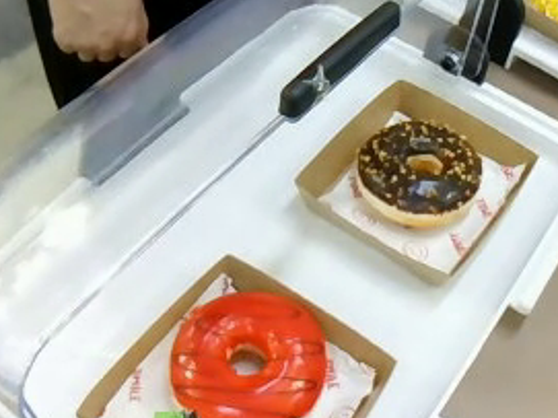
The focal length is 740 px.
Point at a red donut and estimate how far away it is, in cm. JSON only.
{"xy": [268, 326], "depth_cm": 43.4}
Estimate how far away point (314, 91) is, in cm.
33.0
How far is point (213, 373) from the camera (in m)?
0.414
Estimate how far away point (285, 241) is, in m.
0.516
